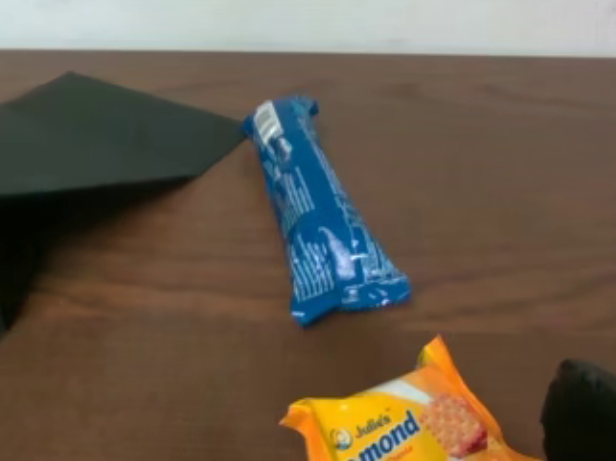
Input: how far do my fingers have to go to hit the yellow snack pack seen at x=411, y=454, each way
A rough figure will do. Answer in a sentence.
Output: In the end effector's own frame, reaching the yellow snack pack seen at x=411, y=454 takes a move of 3 inches to the right, 5 inches down and 4 inches forward.
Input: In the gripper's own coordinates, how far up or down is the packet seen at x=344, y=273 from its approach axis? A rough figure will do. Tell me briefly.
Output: Go 4 inches down.
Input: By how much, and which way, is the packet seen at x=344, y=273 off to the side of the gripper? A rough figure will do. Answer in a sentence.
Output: Taken left-right from the claw, the packet seen at x=344, y=273 is located 2 inches to the right.
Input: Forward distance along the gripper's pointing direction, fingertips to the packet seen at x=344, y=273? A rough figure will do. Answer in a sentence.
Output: The remaining forward travel before the fingers are even with the packet seen at x=344, y=273 is 7 inches.
